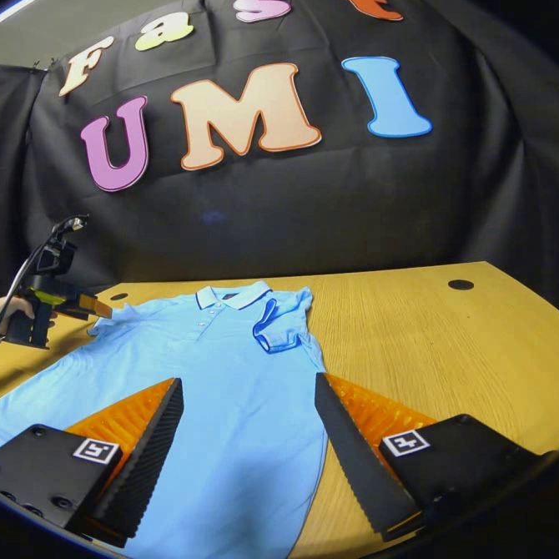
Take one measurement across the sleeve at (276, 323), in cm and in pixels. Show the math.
Physical size: about 8.5 cm
Edges: (253, 331), (306, 315)
Size in pixels = sqrt((306 - 253)^2 + (331 - 315)^2) = 55 px
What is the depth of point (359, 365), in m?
0.275
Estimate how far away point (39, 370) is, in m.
0.316
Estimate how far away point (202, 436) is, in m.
0.202
